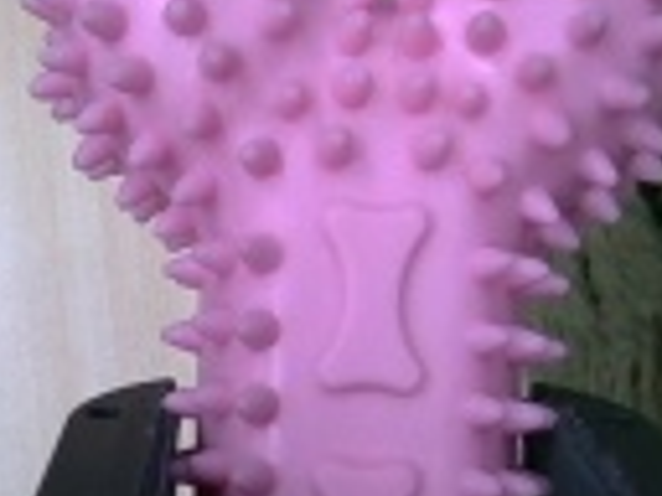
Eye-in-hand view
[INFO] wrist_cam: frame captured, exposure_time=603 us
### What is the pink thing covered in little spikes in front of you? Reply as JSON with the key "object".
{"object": "spiky chew toy"}

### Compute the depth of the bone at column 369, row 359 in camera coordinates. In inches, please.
It's about 3.1 inches away.

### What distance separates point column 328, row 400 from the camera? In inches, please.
I'd say 3.1 inches.

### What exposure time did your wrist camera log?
603 us

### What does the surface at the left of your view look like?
Pale, like light wood

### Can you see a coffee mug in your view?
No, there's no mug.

